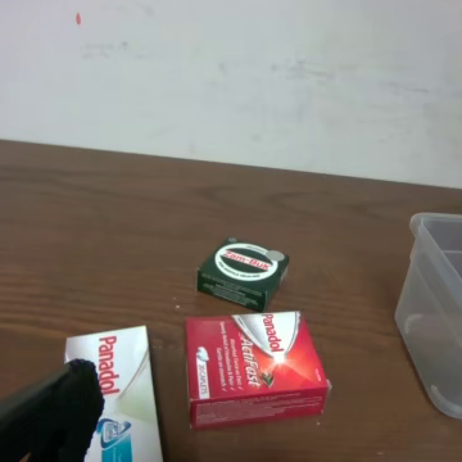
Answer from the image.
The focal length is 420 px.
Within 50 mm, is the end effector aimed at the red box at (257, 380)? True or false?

False

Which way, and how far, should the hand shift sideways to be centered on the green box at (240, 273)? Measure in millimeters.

left by 41

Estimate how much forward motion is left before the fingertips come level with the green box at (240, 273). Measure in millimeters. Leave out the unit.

235

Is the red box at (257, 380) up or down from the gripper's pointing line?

down

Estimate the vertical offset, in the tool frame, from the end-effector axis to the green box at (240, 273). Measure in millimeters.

down by 117

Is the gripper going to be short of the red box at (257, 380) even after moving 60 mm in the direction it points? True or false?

True

